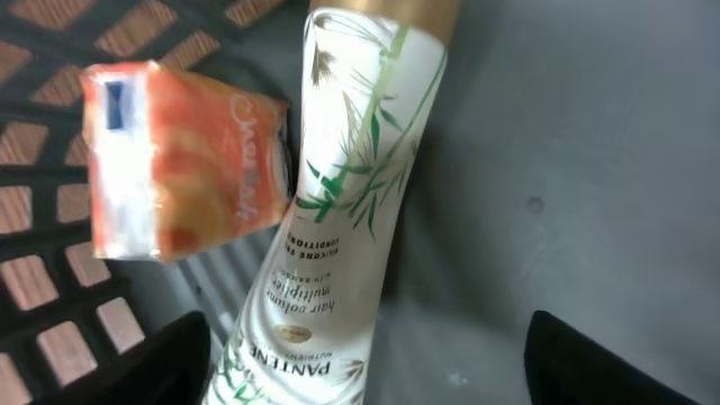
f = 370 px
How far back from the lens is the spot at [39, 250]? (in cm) roughly 14.7 cm
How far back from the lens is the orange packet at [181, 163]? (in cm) roughly 9.9 cm
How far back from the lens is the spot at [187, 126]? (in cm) roughly 10.0 cm
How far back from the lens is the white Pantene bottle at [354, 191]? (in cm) roughly 11.8 cm
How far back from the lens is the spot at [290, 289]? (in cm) roughly 12.2 cm
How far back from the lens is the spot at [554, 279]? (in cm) roughly 15.0 cm
